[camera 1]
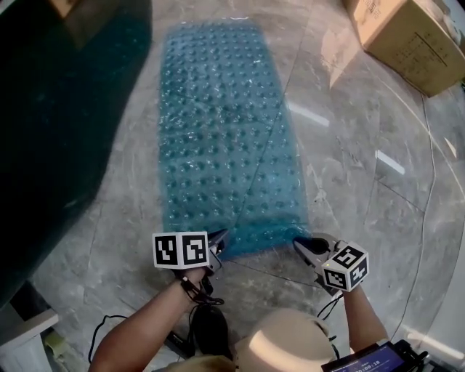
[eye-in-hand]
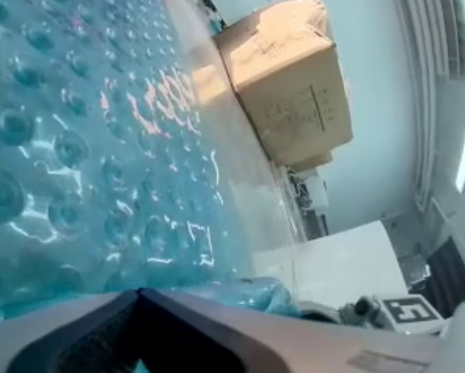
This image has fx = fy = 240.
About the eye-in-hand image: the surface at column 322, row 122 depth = 118.3 centimetres
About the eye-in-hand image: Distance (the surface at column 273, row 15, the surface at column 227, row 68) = 48.5 centimetres
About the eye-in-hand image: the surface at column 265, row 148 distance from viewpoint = 127.8 centimetres
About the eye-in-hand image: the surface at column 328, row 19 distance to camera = 123.0 centimetres
